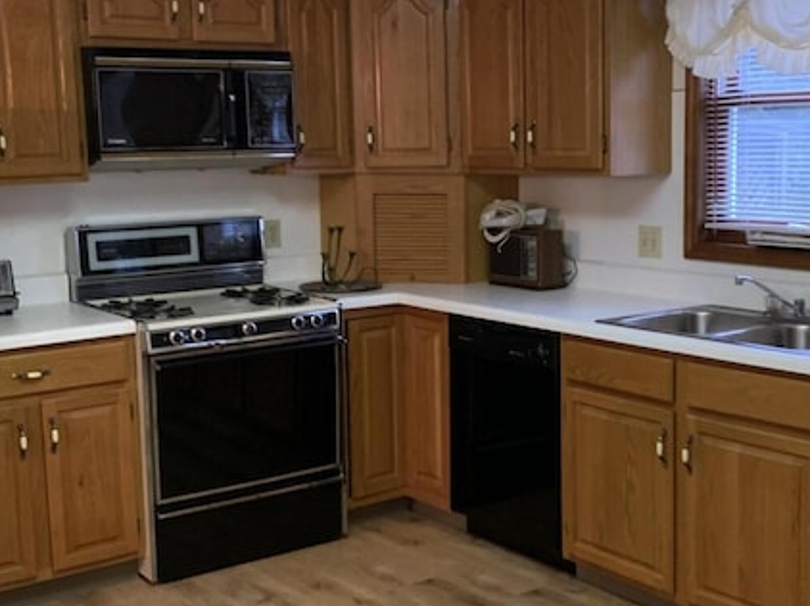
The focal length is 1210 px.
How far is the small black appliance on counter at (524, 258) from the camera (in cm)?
467.2
